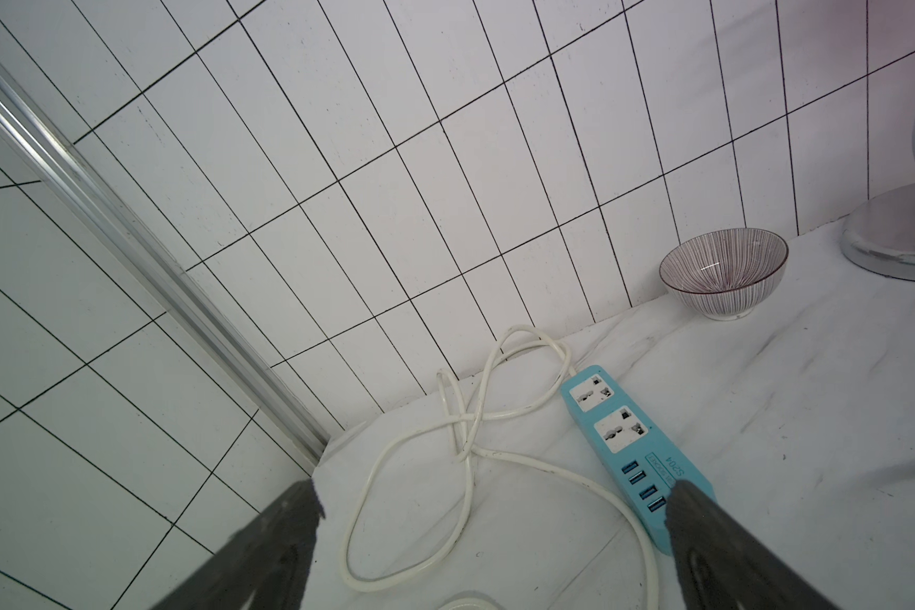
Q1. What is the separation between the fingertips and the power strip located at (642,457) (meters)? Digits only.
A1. 0.207

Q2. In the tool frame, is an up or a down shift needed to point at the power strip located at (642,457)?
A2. down

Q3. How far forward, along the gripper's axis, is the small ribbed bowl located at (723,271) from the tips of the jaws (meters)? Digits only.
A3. 0.293

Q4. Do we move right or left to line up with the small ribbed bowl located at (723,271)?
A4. right

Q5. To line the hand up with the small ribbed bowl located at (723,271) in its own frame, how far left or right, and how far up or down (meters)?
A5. right 0.261 / down 0.063

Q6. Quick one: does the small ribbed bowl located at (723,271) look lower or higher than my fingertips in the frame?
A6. higher

